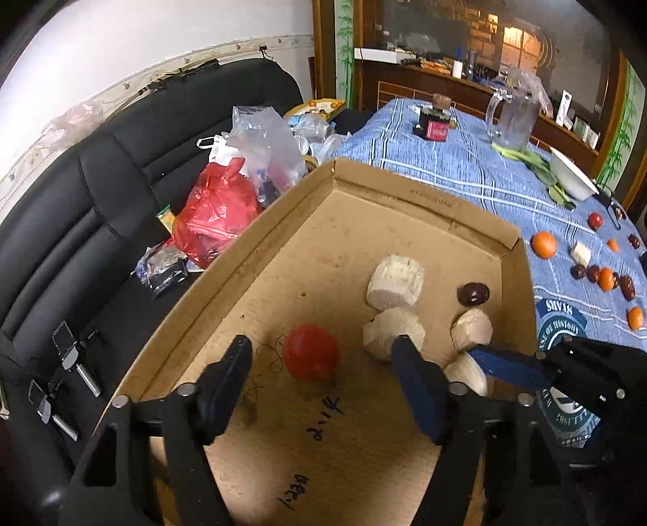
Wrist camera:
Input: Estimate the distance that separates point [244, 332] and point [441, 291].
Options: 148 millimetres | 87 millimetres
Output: 148 millimetres
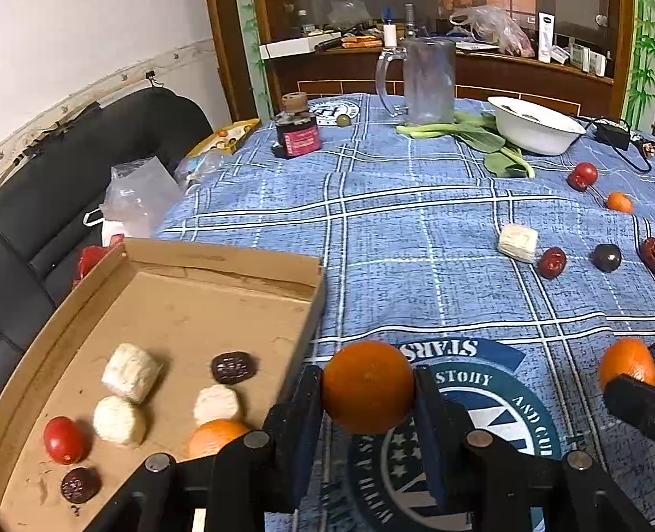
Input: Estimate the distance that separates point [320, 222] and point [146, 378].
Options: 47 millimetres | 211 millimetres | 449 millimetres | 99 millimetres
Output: 211 millimetres
